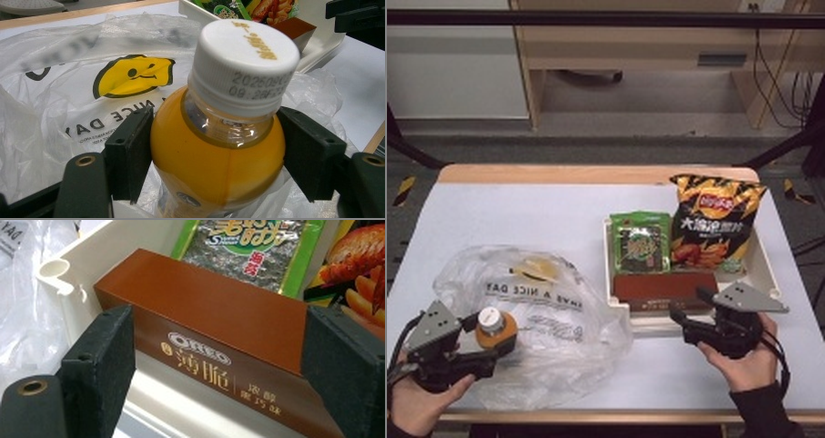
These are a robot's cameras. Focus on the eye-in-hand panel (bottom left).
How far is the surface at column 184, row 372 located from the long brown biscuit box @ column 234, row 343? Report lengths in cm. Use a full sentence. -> The distance from the surface at column 184, row 372 to the long brown biscuit box @ column 234, row 343 is 5.7 centimeters.
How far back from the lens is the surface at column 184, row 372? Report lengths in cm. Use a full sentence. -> The camera is separated from the surface at column 184, row 372 by 20.3 centimeters.
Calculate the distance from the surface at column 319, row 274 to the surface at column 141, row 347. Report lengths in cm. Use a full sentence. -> In the real scene, the surface at column 319, row 274 and the surface at column 141, row 347 are separated by 13.0 centimeters, point to point.
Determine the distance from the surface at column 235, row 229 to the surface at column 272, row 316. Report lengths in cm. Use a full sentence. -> A straight line from the surface at column 235, row 229 to the surface at column 272, row 316 would be 9.8 centimeters long.
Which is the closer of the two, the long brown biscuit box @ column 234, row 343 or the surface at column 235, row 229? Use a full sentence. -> Comparing how far the long brown biscuit box @ column 234, row 343 and the surface at column 235, row 229 are from the camera, the nearer is the long brown biscuit box @ column 234, row 343.
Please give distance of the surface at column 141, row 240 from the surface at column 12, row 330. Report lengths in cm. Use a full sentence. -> Taking depth into account, the surface at column 141, row 240 and the surface at column 12, row 330 are 10.7 centimeters apart.
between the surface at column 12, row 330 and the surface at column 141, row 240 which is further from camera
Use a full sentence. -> Of the two, the surface at column 12, row 330 and the surface at column 141, row 240, the farther is the surface at column 141, row 240.
